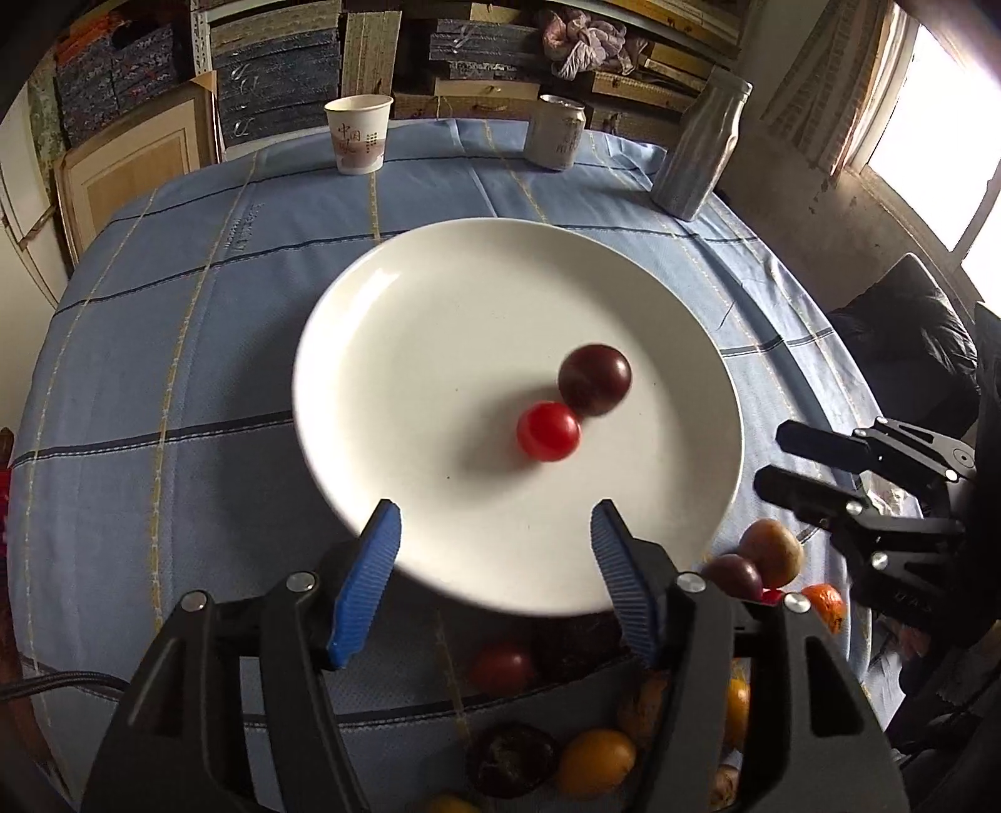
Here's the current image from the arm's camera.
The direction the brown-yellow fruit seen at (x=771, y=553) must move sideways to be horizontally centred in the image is left.
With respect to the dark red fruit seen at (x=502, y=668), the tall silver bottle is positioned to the right in the frame.
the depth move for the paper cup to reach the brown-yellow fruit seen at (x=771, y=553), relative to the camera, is closer
